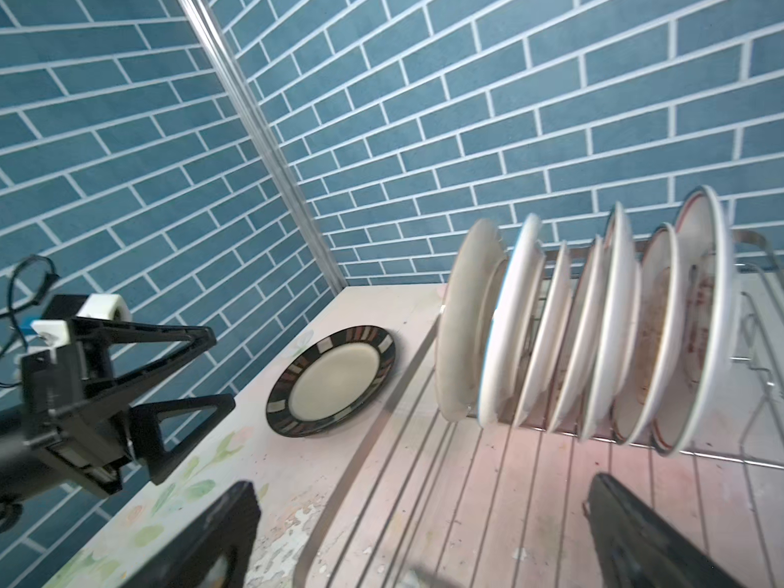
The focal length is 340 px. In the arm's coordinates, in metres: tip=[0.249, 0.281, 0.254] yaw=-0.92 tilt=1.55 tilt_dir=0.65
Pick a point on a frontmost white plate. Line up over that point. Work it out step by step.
Frontmost white plate: pixel (522, 279)
Spot straight below the gripper: below the picture
Error right in the picture ≈ 0.073 m
Error up in the picture ≈ 0.183 m
Picture right, in the arm's axes = (cos(yaw), sin(yaw)) = (cos(-0.92), sin(-0.92)) = (0.606, -0.796)
Picture up, in the arm's axes = (-sin(yaw), cos(yaw)) = (0.796, 0.606)
Move = error right × picture right + error up × picture up = 0.073 × (0.606, -0.796) + 0.183 × (0.796, 0.606) = (0.190, 0.053) m
Target = tip + move = (0.249, 0.281) + (0.190, 0.053) = (0.439, 0.334) m
Distance to move = √(0.190² + 0.053²) = 0.197 m
Lined up before the move (within 0.02 m)? 0.197 ≥ 0.02, so no
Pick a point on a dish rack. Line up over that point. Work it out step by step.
Dish rack: pixel (455, 504)
Spot straight below the gripper: below the picture
Error right in the picture ≈ -0.046 m
Error up in the picture ≈ 0.153 m
Picture right, in the arm's axes = (cos(yaw), sin(yaw)) = (cos(-0.92), sin(-0.92)) = (0.606, -0.796)
Picture up, in the arm's axes = (-sin(yaw), cos(yaw)) = (0.796, 0.606)
Move = error right × picture right + error up × picture up = -0.046 × (0.606, -0.796) + 0.153 × (0.796, 0.606) = (0.094, 0.129) m
Target = tip + move = (0.249, 0.281) + (0.094, 0.129) = (0.343, 0.410) m
Distance to move = √(0.094² + 0.129²) = 0.160 m
Lined up before the move (within 0.02 m)? 0.160 ≥ 0.02, so no
